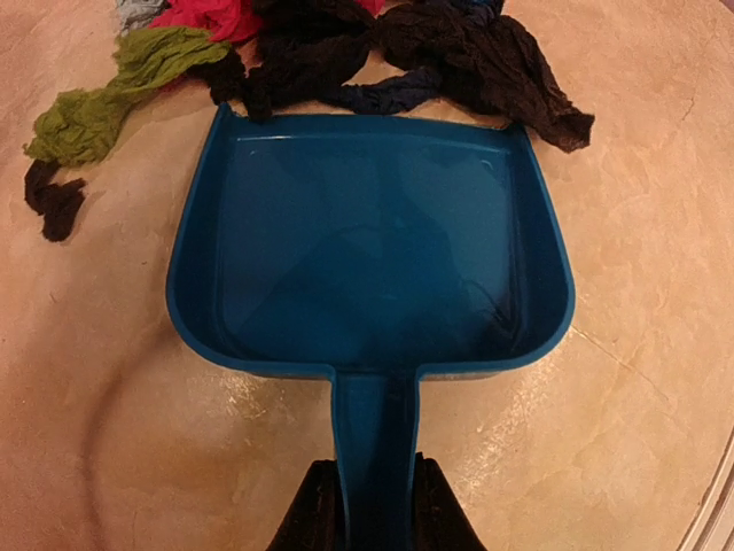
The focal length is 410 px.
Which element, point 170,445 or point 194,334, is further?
point 170,445

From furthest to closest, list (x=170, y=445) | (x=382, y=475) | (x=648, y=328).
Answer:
(x=648, y=328) → (x=170, y=445) → (x=382, y=475)

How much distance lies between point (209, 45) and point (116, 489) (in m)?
0.182

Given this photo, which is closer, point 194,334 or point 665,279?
point 194,334

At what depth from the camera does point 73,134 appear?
0.136 metres

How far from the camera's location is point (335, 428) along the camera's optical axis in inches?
3.41

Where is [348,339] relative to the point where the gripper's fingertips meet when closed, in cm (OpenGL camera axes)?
(-0.8, 3.1, -3.4)

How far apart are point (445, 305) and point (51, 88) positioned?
233 millimetres

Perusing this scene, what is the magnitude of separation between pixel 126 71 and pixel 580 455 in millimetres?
241

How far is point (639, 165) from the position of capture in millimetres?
166

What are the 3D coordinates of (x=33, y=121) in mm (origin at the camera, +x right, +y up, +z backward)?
(-179, 83, -154)

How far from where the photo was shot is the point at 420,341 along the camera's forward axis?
0.130 m

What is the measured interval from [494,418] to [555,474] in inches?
1.41

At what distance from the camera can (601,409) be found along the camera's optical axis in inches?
5.40

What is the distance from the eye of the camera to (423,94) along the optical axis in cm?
16.0

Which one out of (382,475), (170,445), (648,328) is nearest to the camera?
(382,475)

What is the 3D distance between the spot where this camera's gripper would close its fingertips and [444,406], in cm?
4.8

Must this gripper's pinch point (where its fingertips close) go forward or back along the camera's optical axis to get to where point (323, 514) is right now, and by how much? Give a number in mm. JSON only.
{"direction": "back", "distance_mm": 25}

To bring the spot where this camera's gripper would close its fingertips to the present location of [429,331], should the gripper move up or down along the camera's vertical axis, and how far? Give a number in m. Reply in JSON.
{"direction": "up", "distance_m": 0.033}

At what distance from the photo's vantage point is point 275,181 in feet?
0.486

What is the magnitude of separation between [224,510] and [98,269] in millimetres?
105

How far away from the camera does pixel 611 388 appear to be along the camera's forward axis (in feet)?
0.457

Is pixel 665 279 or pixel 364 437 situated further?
pixel 665 279

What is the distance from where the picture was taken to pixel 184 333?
95mm

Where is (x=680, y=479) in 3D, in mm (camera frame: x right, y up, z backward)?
(143, -93, -130)

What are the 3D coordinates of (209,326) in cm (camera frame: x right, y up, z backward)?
(-5.0, -1.6, -12.0)

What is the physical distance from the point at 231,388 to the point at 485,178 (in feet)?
0.406
